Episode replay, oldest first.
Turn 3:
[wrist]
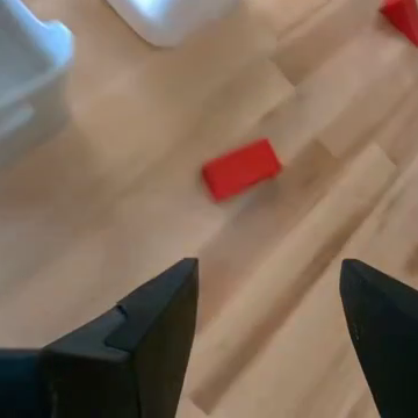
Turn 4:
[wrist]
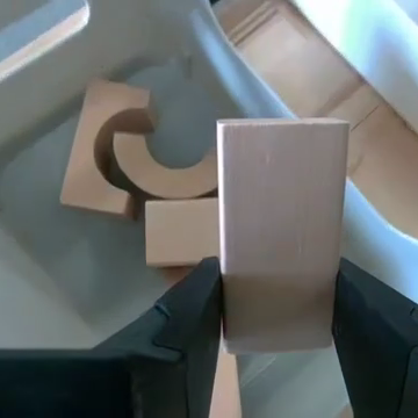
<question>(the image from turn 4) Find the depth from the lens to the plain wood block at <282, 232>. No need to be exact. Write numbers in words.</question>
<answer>four inches</answer>
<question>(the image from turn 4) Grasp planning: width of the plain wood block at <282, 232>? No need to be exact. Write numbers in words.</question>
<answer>one inch</answer>
